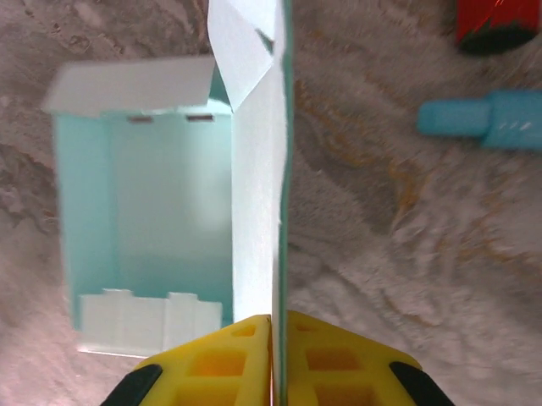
From the viewpoint of this photo, the surface at column 375, row 162 is 0.220 m away.
From the viewpoint of this photo, the surface at column 492, row 346 is 0.201 m away.
From the viewpoint of this photo, the surface at column 24, row 299 is 0.293 m away.
From the viewpoint of this photo, the surface at column 197, row 307 is 0.203 m away.
From the viewpoint of this photo, the surface at column 338, row 348 is 0.071 m away.
From the viewpoint of this photo, the surface at column 86, row 27 is 0.279 m away.
The surface at column 273, row 348 lies at roughly 0.071 m from the camera.
A string stretched from the surface at column 338, row 348 to the surface at column 24, row 299 would measure 0.329 m.
